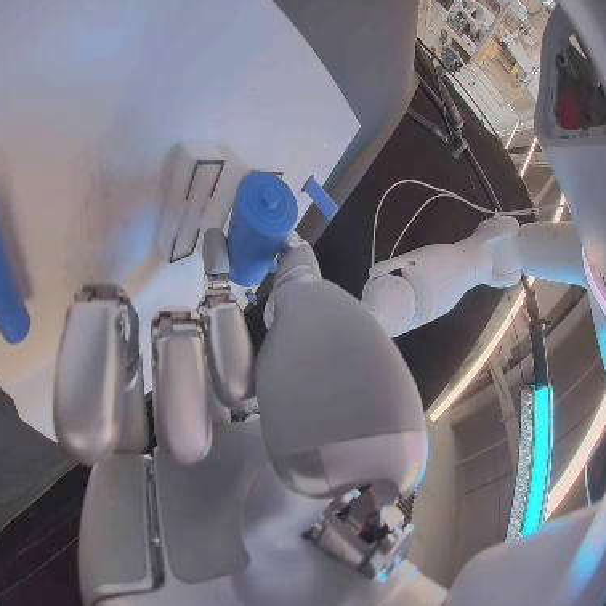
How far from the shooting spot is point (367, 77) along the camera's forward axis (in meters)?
0.177

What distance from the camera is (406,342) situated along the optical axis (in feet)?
3.099

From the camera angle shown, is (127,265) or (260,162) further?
(260,162)

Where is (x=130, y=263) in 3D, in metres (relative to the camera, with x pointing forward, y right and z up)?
(0.092, -0.093, 0.017)

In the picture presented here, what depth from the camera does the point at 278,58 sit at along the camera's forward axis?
8.2 centimetres

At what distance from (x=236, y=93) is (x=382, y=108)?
1.073ft

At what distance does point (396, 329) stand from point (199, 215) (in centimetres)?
33.1

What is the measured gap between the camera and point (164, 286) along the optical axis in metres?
0.137

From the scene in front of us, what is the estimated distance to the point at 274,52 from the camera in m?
0.078

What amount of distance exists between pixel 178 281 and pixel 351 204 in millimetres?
648

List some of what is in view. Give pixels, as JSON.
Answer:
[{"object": "short blue cylinder", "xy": [262, 223]}]

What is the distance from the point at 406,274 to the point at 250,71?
13.65 inches

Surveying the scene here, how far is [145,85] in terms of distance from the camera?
0.044 m

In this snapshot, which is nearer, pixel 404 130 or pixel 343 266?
pixel 404 130

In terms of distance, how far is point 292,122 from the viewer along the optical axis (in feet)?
0.441

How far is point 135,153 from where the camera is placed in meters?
0.057

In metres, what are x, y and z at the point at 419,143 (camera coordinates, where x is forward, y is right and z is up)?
(0.565, 0.381, 0.388)

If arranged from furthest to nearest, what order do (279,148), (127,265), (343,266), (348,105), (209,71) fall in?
(343,266)
(348,105)
(279,148)
(127,265)
(209,71)
